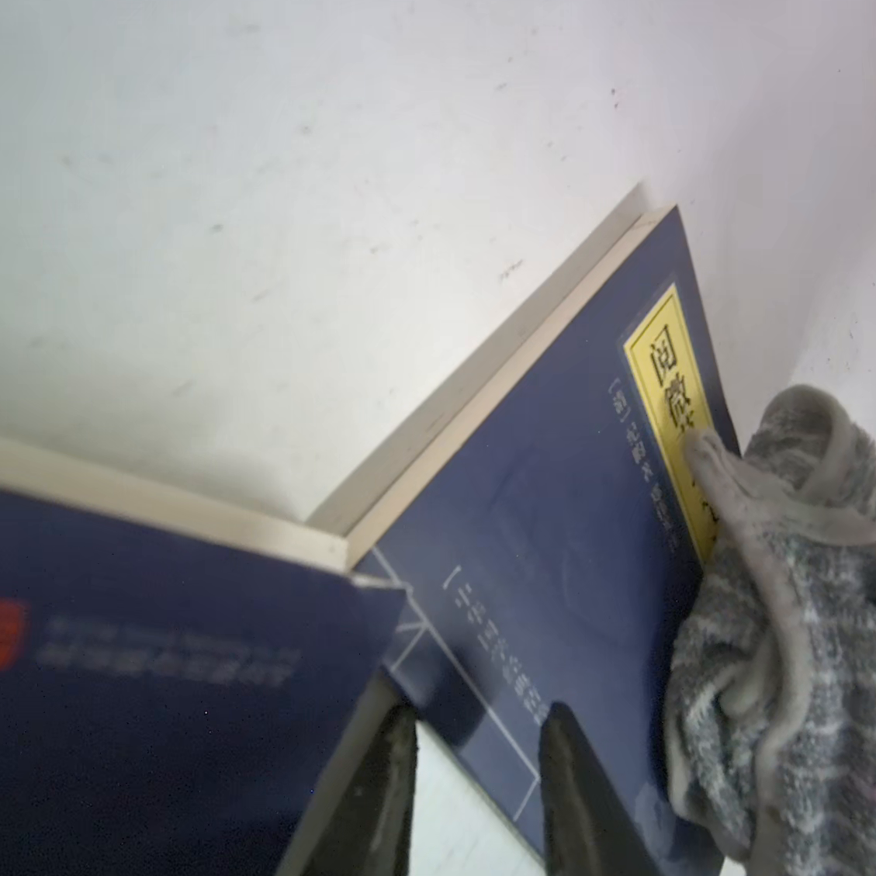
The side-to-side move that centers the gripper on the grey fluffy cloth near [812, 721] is 9 centimetres right.
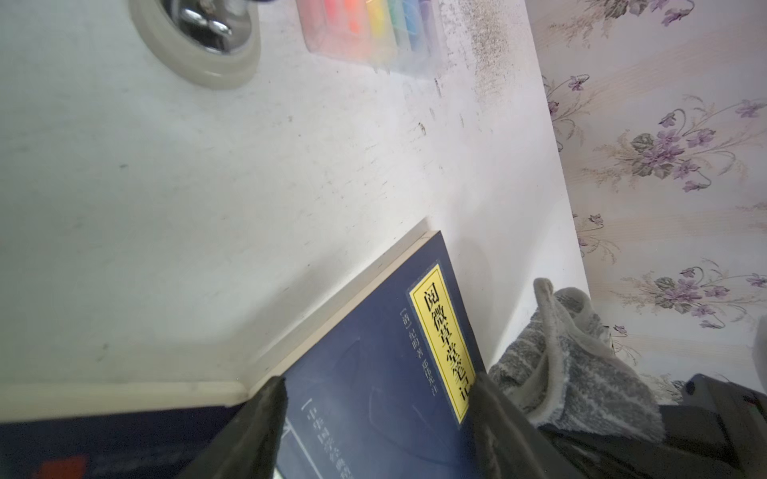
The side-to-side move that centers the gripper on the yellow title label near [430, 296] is 3 centimetres right.
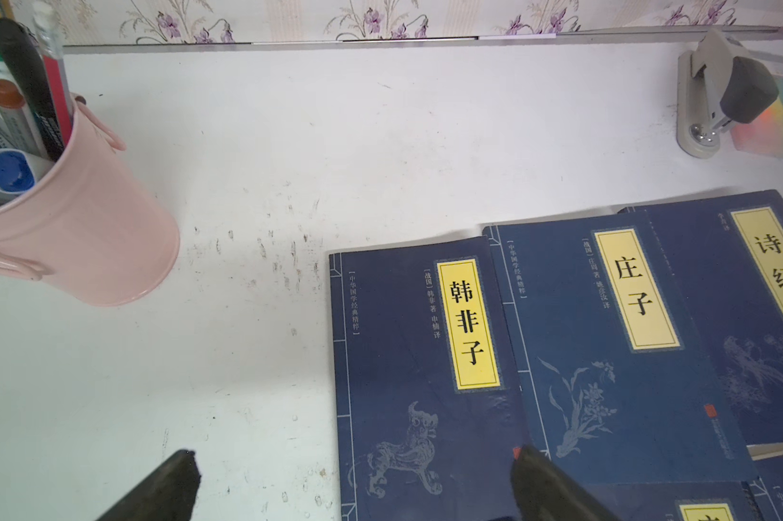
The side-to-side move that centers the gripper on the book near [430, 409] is 5 centimetres right.
